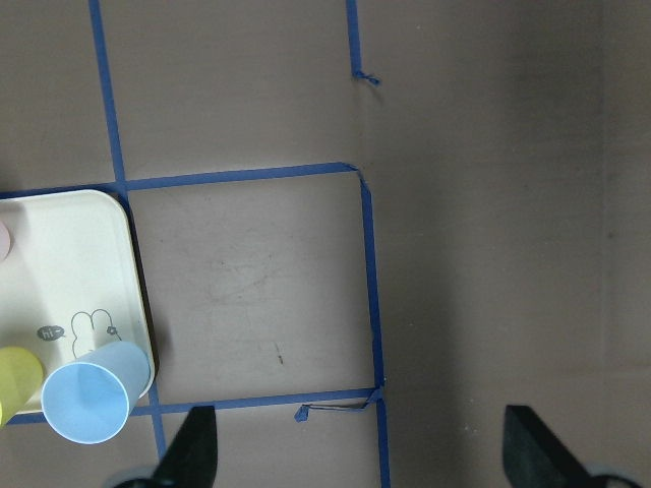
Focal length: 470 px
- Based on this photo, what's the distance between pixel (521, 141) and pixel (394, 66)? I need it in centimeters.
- 14.5 cm
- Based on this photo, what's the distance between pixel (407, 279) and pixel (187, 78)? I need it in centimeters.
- 29.3 cm
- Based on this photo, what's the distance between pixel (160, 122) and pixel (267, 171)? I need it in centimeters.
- 11.3 cm
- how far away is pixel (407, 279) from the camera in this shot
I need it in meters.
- 0.485 m
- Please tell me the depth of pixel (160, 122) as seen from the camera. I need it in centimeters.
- 45.8 cm
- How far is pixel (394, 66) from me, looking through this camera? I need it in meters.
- 0.452 m
